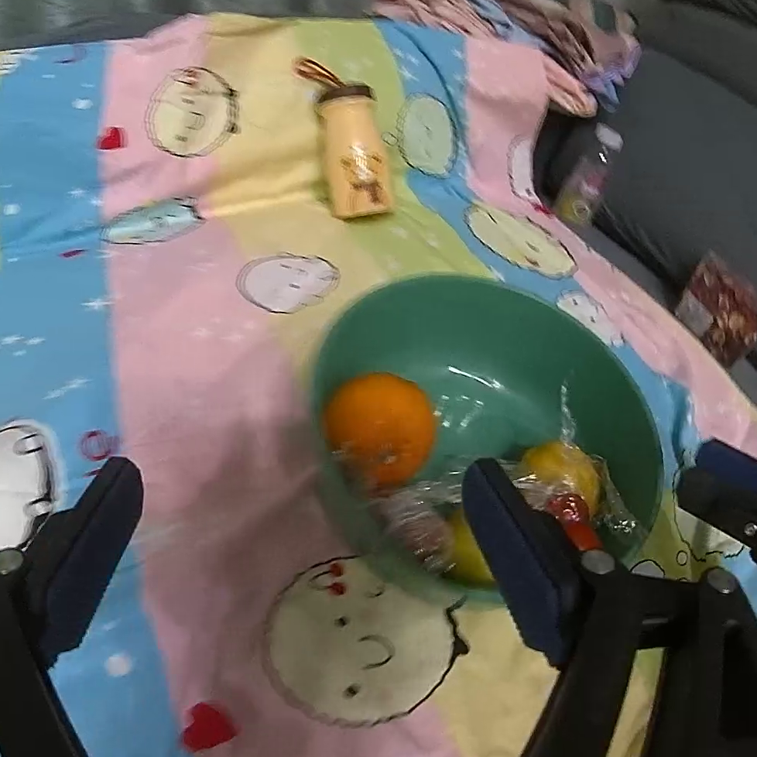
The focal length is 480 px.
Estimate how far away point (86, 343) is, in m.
0.329
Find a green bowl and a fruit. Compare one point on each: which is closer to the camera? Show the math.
Green bowl: at (493, 354), depth ~ 31.8 cm
Fruit: at (377, 420), depth ~ 23.8 cm
Compare the depths: 23.8 < 31.8
Closer: fruit
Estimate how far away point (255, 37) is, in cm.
44.1
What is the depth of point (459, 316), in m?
0.308
